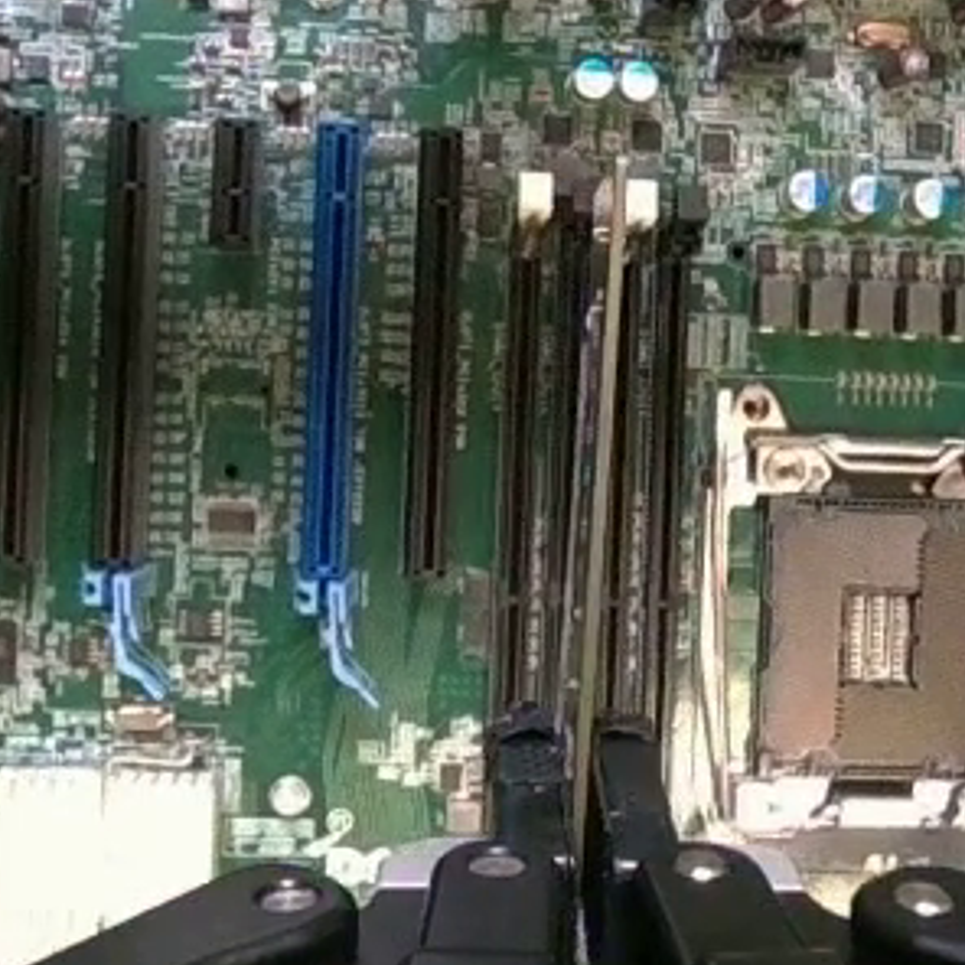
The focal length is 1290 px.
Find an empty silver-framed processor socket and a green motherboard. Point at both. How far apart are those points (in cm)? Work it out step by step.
Empty silver-framed processor socket: at (875, 617), depth ≈ 26.7 cm
Green motherboard: at (210, 422), depth ≈ 26.1 cm
Difference across the image ≈ 14.3 cm
Depth difference = 26.7 − 26.1 = 0.6 cm
Straight-line distance = √(difference across the image² + depth difference²) = √(14.3² + 0.6²) = 14.3 cm
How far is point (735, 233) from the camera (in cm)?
26.8
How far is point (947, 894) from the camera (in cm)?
10.4
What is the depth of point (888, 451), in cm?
26.8
